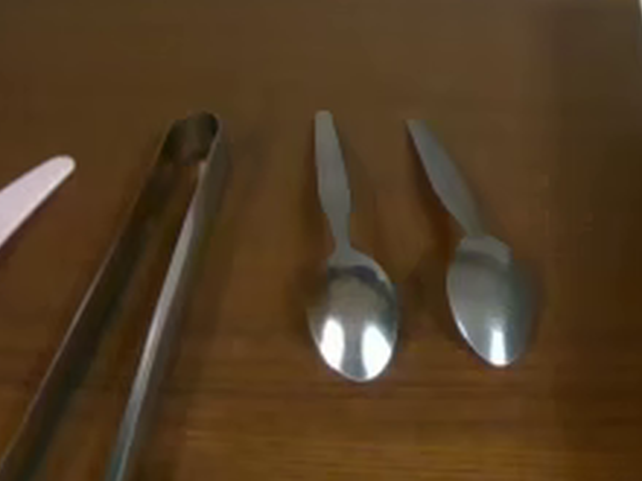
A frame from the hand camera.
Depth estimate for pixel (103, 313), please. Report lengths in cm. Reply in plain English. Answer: Close to 32.3 cm.
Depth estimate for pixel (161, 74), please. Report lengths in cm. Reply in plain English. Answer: Close to 42.3 cm.
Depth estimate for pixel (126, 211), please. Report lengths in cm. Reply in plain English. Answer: Close to 36.0 cm.
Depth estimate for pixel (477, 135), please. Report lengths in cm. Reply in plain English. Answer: Close to 37.1 cm.
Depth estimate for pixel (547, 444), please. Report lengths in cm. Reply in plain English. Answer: Close to 26.6 cm.
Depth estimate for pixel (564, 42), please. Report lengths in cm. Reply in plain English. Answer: Close to 41.4 cm.
